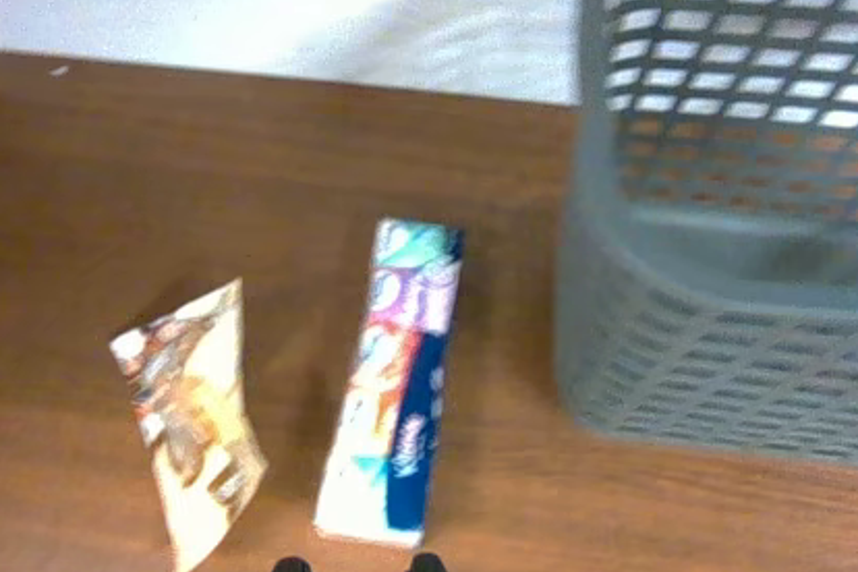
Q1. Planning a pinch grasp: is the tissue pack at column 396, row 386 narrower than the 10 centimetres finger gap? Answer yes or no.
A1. Yes

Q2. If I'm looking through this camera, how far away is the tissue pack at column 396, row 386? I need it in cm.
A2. 50.3

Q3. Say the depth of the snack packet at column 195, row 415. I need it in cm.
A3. 49.6

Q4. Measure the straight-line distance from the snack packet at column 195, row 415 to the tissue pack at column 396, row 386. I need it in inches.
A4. 5.9

